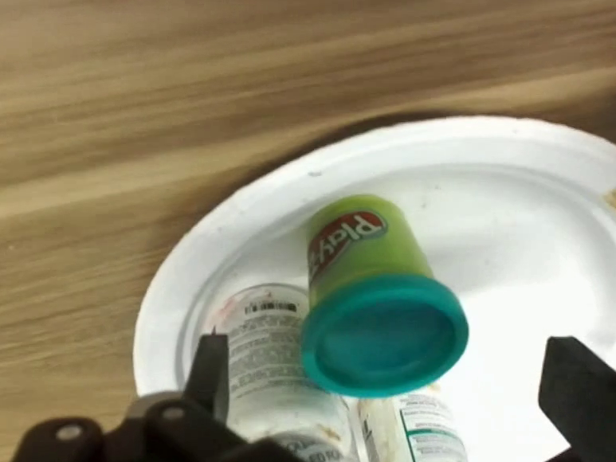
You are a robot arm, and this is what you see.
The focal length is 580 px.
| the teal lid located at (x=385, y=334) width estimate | 4.9 cm |
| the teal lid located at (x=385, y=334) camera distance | 17.7 cm |
